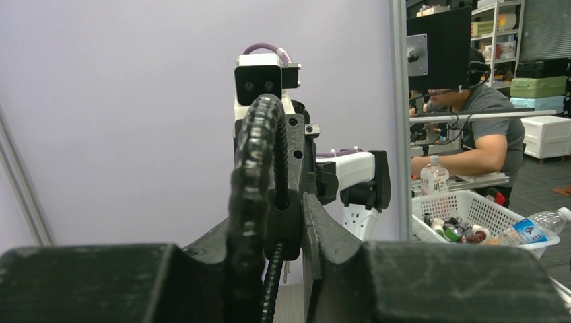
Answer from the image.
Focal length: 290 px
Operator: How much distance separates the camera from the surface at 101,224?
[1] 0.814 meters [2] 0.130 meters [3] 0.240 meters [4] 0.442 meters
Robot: 1
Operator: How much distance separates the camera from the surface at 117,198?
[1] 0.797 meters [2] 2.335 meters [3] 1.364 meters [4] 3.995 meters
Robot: 1
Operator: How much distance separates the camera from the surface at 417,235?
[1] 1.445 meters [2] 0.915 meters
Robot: 2
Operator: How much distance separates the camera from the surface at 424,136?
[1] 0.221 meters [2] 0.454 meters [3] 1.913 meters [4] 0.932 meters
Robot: 4
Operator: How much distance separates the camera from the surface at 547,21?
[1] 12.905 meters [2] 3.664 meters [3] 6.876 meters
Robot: 2
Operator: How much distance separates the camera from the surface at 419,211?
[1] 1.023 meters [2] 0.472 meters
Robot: 1
